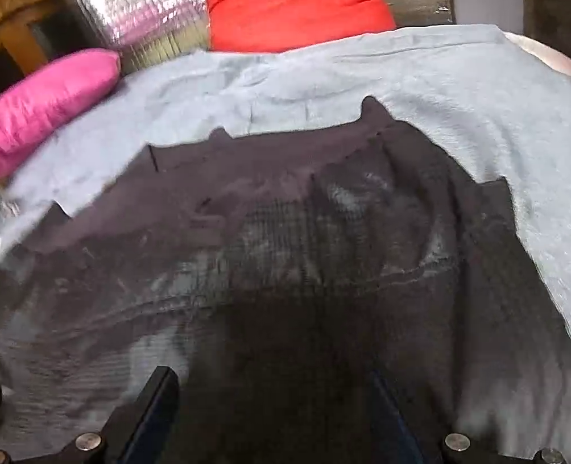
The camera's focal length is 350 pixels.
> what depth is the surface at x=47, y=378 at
164 mm
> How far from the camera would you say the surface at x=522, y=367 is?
101 mm
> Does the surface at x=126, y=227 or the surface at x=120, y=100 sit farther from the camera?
the surface at x=120, y=100
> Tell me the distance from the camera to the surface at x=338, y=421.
114 mm
